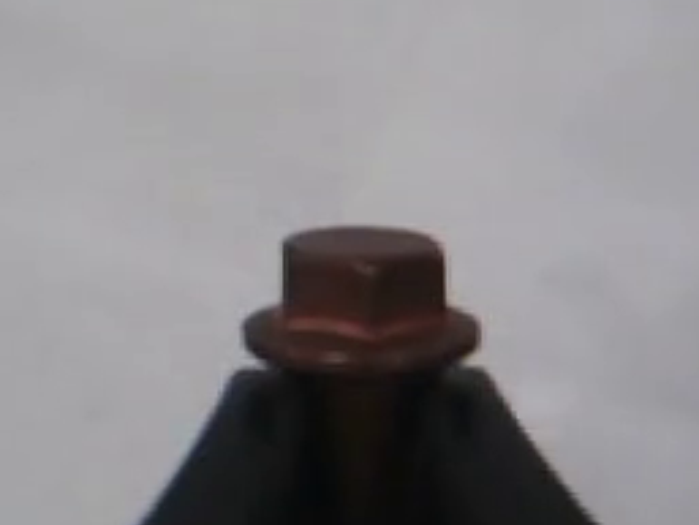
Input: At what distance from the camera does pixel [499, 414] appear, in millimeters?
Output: It's about 107 millimeters away.
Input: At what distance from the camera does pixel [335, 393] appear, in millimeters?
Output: It's about 110 millimeters away.
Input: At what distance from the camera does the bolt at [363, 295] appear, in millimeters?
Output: It's about 112 millimeters away.
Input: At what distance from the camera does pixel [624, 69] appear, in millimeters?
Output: It's about 569 millimeters away.
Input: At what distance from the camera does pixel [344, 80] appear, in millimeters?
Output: It's about 555 millimeters away.
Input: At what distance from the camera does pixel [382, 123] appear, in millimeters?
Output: It's about 536 millimeters away.
